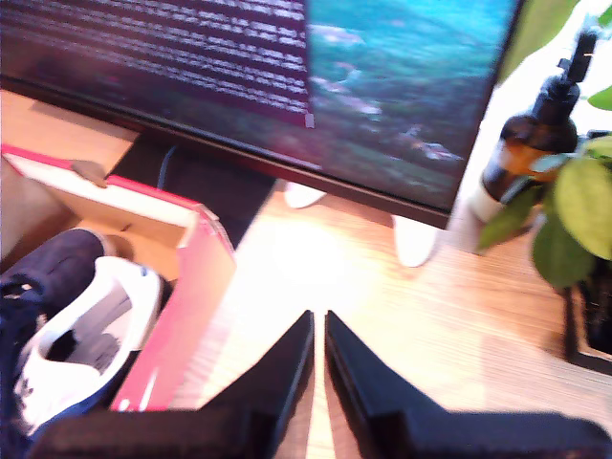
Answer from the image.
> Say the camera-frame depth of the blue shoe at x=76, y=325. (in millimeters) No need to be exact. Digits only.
329
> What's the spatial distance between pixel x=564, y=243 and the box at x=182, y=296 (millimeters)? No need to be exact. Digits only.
265
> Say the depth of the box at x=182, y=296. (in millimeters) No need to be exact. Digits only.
331
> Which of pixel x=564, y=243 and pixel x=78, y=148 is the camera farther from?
pixel x=78, y=148
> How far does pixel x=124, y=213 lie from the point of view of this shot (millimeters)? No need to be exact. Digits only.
399
